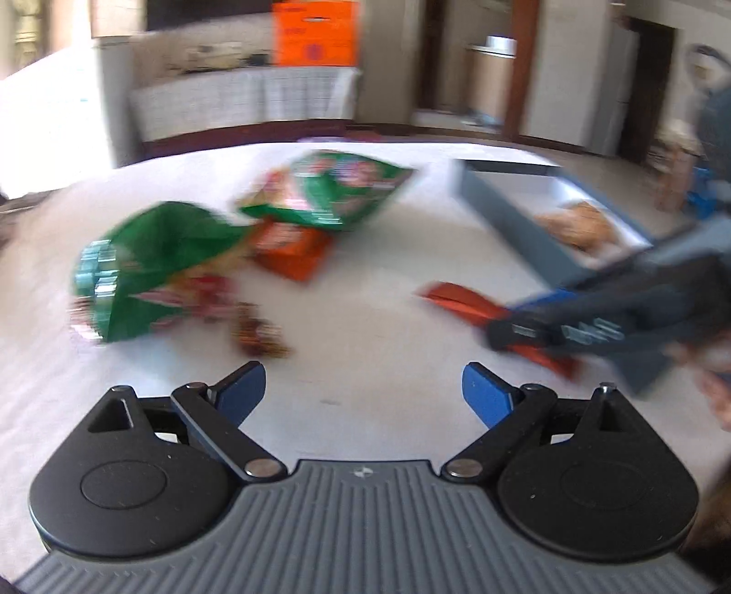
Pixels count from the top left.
| camera depth of pixel (x=405, y=87) | 2.06 m. |
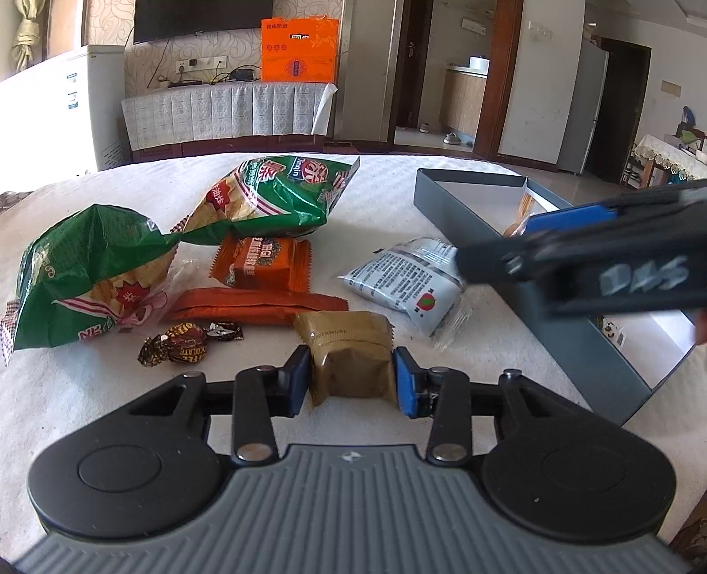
| camera depth of pixel (x=467, y=74) | 2.82 m. |
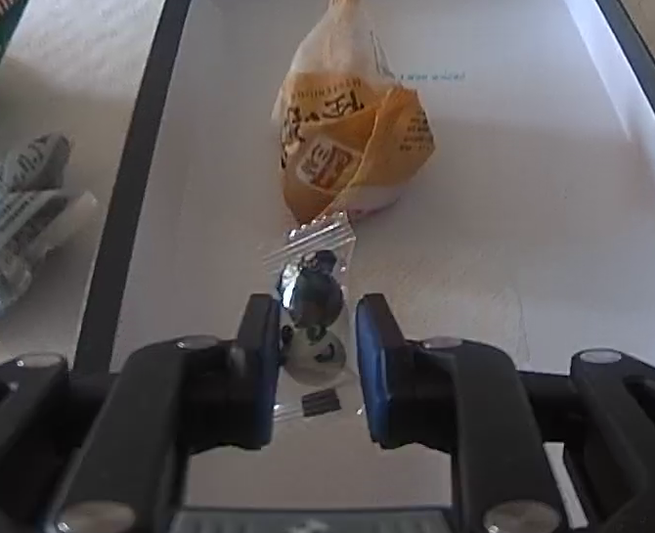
| camera depth of pixel (x=404, y=59) | 0.29 m. |
